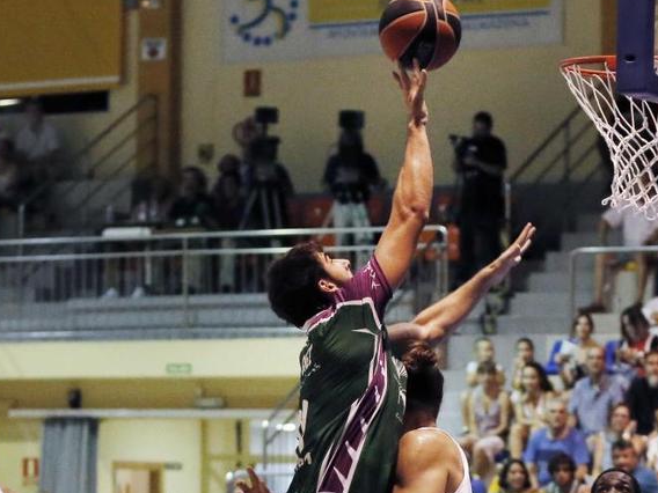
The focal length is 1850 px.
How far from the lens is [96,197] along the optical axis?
2060 cm

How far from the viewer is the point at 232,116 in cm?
2036

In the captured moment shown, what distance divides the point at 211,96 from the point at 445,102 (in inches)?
112

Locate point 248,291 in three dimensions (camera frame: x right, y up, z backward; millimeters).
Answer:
(-745, -413, -17166)

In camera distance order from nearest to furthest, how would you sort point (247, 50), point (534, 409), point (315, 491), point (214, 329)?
point (315, 491), point (534, 409), point (214, 329), point (247, 50)

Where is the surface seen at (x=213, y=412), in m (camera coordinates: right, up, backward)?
(-1.09, -1.57, -17.50)

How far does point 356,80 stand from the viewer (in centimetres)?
1978

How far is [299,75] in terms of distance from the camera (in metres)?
20.2

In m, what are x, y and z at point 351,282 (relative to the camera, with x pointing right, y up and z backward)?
(0.07, -0.11, -5.51)

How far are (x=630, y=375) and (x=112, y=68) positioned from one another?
914 centimetres

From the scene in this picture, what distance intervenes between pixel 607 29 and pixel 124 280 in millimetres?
5357

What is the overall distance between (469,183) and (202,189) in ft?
11.0

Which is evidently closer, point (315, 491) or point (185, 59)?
point (315, 491)

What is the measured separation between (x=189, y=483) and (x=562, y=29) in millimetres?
5933

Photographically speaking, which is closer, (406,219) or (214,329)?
(406,219)

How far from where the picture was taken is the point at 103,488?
19.0m

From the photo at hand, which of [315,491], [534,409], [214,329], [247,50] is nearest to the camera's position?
[315,491]

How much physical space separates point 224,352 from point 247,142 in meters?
2.85

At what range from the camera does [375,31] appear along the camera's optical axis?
1939 cm

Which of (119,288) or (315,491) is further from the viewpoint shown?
(119,288)

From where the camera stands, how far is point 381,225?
17.3 m

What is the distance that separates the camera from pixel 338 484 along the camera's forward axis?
5433 millimetres

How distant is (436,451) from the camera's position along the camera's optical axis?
18.1 feet
